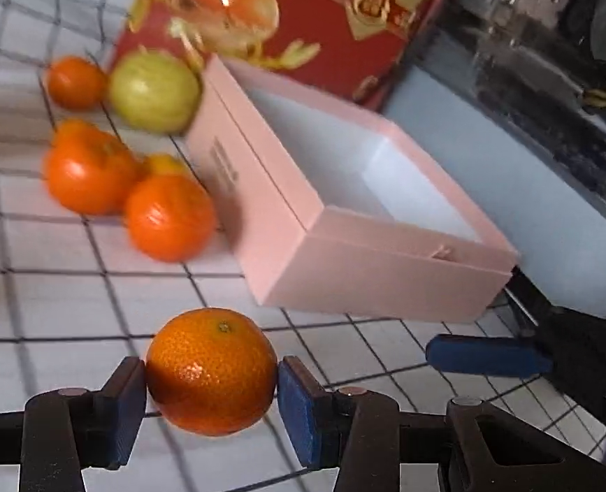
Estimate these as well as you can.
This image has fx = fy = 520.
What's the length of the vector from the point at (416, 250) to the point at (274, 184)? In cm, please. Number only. 9.1
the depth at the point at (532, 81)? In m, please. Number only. 0.475
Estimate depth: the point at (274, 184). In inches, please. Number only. 11.2
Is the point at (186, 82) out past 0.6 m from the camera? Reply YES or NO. NO
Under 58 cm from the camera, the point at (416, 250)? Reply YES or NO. YES
